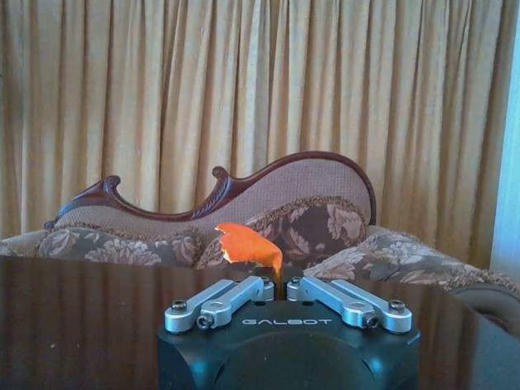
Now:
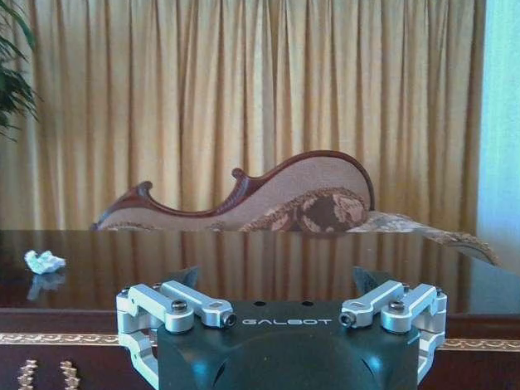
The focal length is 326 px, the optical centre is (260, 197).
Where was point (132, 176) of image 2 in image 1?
[106, 168]
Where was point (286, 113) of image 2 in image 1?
[282, 107]
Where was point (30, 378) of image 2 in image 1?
out of view
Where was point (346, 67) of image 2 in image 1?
[352, 59]
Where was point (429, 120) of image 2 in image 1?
[443, 124]
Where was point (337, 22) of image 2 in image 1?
[345, 8]
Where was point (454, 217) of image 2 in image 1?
[465, 235]
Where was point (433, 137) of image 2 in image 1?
[446, 143]
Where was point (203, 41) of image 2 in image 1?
[193, 20]
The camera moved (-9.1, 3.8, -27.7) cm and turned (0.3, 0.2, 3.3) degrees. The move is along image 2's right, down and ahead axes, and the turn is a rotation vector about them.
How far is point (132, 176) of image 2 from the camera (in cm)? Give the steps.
In image 1: (106, 168)
Lens distortion: small
Corrected for the turn = (106, 168) rotated by (-0.3, -0.2, -3.3) degrees = (103, 179)
Parallax in x = 103 - 132 = -29 px
Pixels from centre = 103 - 260 = -157 px
Depth = (focal length × move right - pixels from centre × move ahead) / parallax = (326 × (-9.1) - (-157) × (-27.7)) / (-29) = (-2966.6 - 4348.9) / (-29) = -7315.5 / (-29) = 252.3 cm
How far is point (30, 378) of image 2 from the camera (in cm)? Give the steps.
In image 1: out of view, so can't triangulate
Depth by eye ≈ 35.4 cm
